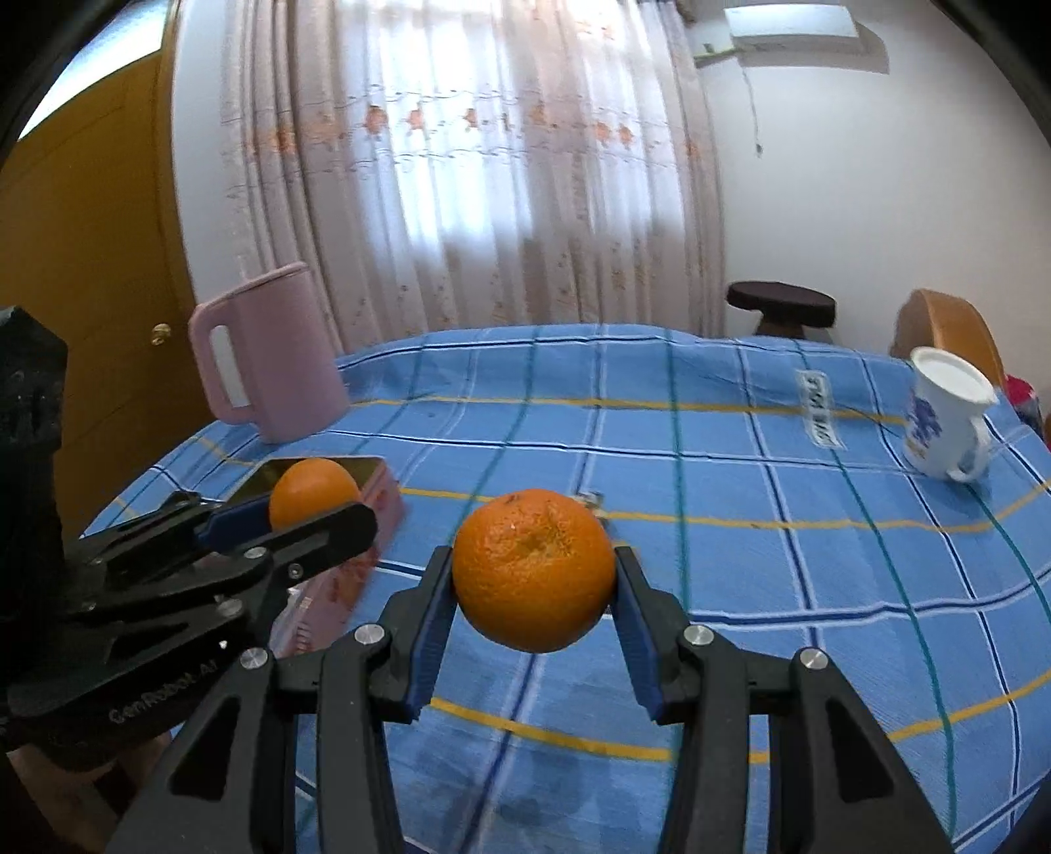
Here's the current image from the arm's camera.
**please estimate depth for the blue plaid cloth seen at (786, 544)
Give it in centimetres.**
22.1 centimetres

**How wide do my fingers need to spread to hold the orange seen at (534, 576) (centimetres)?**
4.3 centimetres

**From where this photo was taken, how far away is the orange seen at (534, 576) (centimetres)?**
9.3 centimetres

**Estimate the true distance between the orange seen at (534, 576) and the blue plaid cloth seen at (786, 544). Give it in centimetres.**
21.3 centimetres

